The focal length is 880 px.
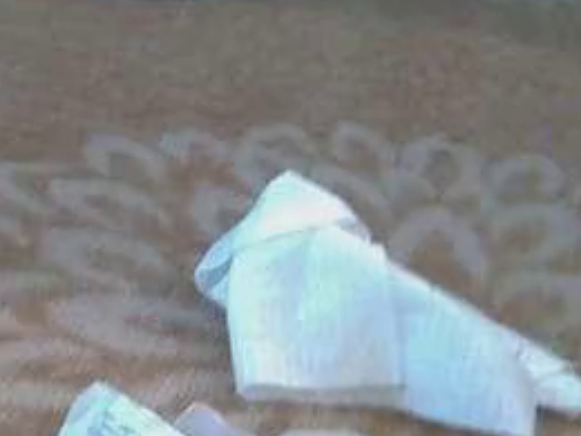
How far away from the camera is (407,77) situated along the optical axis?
1.921 ft

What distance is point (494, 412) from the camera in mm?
285

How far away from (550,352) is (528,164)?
0.166 metres

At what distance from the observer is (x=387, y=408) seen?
305mm

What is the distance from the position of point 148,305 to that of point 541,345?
0.150m

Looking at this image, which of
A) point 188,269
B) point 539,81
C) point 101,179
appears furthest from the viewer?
point 539,81

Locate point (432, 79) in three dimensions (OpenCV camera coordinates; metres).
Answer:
(0.085, -0.085, 0.586)

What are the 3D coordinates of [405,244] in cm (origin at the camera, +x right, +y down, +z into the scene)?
(4.9, 1.3, 40.4)

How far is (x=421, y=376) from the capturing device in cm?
28.8

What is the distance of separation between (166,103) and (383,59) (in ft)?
0.555

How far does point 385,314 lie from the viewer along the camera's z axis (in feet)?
0.966

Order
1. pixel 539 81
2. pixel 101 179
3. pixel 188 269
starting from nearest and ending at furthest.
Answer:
pixel 188 269, pixel 101 179, pixel 539 81

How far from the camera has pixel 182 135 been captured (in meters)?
0.474

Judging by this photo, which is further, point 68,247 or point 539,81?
point 539,81

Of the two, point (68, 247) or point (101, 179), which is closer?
point (68, 247)

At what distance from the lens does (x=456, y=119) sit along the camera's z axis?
21.09 inches

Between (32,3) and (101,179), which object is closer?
(101,179)

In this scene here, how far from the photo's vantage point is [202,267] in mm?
331

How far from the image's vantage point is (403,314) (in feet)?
0.968

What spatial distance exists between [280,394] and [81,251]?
0.117 meters

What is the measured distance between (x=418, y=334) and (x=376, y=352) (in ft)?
0.049

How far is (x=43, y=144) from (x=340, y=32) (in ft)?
0.900

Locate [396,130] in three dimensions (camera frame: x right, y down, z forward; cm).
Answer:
(5.6, -4.7, 51.3)
